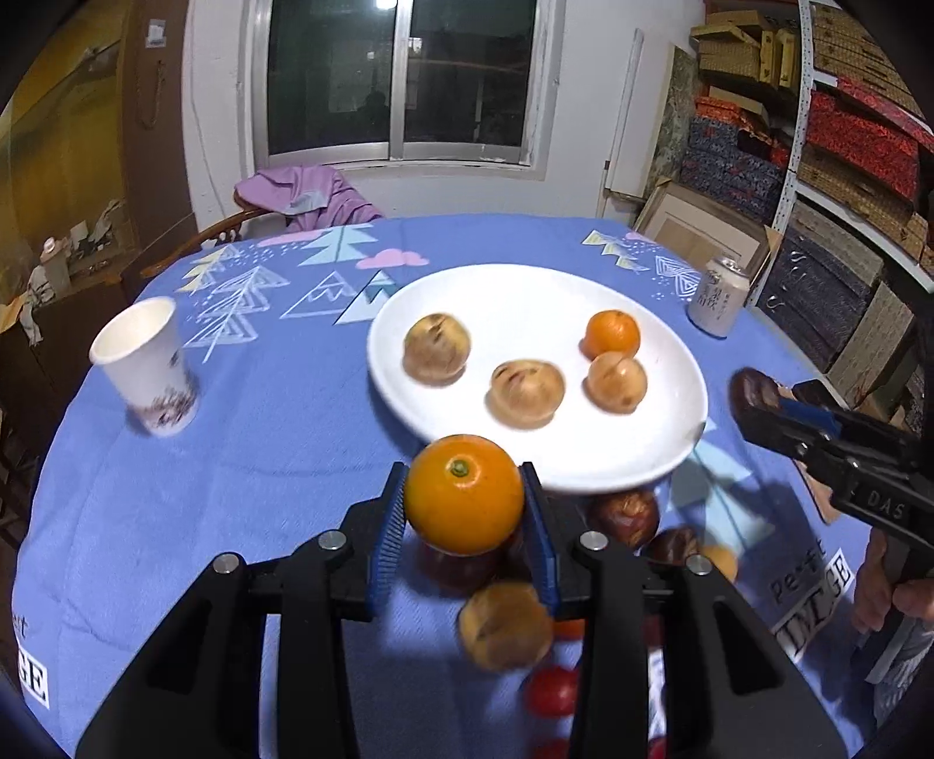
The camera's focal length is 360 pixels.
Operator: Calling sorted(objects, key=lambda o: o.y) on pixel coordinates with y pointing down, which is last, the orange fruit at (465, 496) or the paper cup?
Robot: The orange fruit
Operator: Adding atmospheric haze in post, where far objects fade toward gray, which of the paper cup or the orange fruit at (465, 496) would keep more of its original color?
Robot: The orange fruit
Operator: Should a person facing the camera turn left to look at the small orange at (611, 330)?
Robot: Yes
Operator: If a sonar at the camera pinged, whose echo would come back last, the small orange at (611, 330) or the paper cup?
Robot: The small orange
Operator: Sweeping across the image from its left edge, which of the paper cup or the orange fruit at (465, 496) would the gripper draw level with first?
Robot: The paper cup
